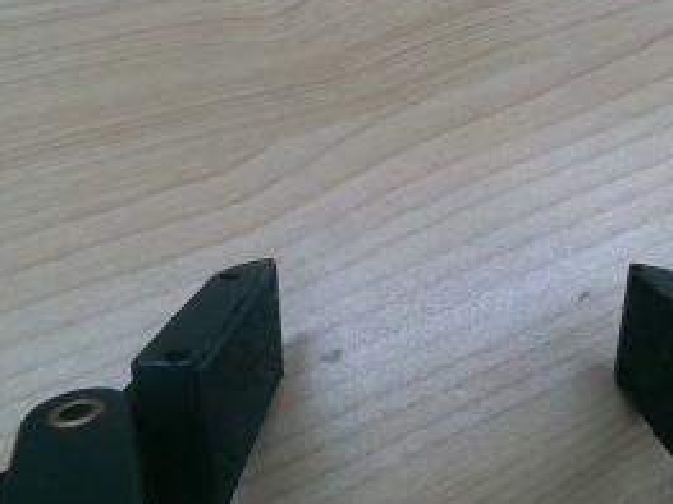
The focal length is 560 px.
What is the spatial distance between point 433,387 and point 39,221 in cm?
10.2

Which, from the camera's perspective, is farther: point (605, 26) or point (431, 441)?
point (605, 26)

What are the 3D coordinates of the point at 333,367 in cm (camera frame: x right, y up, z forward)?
(0.0, -2.5, 12.0)

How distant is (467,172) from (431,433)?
0.069 m

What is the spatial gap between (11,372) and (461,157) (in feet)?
0.381

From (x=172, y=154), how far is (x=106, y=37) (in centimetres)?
5.4

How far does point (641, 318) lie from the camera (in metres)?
0.086

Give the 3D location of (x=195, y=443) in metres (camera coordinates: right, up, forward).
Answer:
(-0.016, -0.022, 0.066)

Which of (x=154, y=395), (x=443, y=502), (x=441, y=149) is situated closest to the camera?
(x=154, y=395)

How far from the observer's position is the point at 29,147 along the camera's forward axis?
15.4cm

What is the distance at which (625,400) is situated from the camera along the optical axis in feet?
0.316

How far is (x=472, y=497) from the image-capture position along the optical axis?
0.103 metres

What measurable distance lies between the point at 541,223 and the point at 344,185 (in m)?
0.051

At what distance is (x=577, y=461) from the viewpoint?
0.347 ft

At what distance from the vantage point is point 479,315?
0.405 feet

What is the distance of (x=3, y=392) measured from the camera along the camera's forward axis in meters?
0.120

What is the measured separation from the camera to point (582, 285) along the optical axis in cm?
12.7

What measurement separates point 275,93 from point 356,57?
0.028 metres

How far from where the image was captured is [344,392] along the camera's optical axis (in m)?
0.116

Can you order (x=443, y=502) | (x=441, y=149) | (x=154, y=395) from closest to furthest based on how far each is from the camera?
(x=154, y=395)
(x=443, y=502)
(x=441, y=149)

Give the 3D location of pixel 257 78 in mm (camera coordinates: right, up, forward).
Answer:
(-22, 51, 166)

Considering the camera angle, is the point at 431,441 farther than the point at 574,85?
No
